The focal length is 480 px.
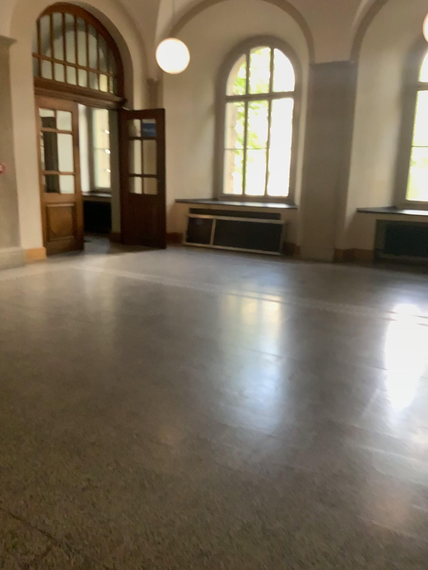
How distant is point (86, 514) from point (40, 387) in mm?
1390

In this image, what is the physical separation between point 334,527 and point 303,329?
8.73 feet

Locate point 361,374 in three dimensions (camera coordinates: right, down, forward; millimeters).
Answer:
(1115, 719, 3611)

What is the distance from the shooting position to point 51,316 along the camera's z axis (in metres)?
4.78

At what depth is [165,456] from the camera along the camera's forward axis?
252 centimetres

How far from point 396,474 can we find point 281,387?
107cm

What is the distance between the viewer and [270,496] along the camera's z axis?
2227mm

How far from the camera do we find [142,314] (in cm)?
486

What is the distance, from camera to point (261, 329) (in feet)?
15.0

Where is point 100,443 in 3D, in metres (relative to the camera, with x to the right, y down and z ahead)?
(-0.62, 0.90, 2.62)

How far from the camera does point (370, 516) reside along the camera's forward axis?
2.11 metres

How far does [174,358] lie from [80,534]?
191 cm

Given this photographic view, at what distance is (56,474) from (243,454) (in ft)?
3.13

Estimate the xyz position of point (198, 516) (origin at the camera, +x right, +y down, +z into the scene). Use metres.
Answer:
(-0.06, 1.04, 2.09)

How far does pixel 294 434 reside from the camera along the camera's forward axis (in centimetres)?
276

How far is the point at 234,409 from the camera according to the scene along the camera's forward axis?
119 inches

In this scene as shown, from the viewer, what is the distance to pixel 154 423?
9.34 ft
